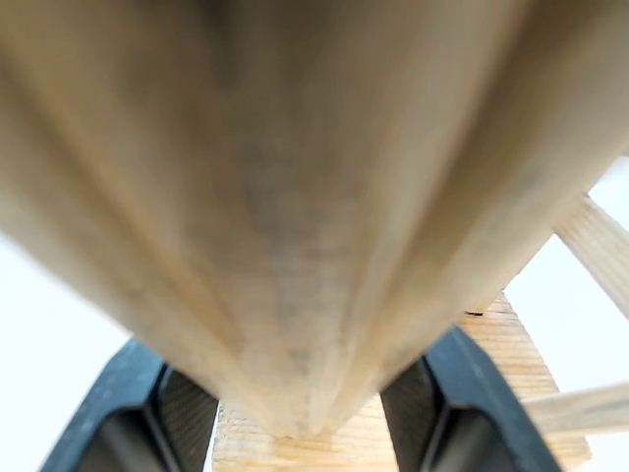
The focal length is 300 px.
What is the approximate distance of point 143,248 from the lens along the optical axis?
1.74 inches

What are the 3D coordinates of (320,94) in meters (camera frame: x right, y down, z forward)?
(0.001, -0.017, 0.032)

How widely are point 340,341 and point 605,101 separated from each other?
5.3cm

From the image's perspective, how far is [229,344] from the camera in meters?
0.061

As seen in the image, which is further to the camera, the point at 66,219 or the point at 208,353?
the point at 208,353

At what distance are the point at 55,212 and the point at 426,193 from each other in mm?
49

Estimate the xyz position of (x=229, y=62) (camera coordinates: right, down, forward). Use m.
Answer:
(-0.008, -0.020, 0.031)

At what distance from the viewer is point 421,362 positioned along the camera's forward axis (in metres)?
0.063

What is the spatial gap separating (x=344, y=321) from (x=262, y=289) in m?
0.017

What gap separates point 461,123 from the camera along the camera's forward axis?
35 millimetres

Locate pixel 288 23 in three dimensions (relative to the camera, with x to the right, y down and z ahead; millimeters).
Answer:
(-2, -22, 29)

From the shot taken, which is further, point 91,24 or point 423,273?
point 423,273

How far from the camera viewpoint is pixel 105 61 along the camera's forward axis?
0.102 ft

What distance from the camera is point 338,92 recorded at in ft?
0.106

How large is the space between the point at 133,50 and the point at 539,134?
47mm

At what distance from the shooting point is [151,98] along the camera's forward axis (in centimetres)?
3.3

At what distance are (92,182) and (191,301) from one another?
0.076 feet

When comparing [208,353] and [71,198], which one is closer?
[71,198]

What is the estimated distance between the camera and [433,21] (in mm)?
29

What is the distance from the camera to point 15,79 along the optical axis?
0.104 ft

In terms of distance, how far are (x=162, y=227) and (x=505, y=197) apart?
48 millimetres
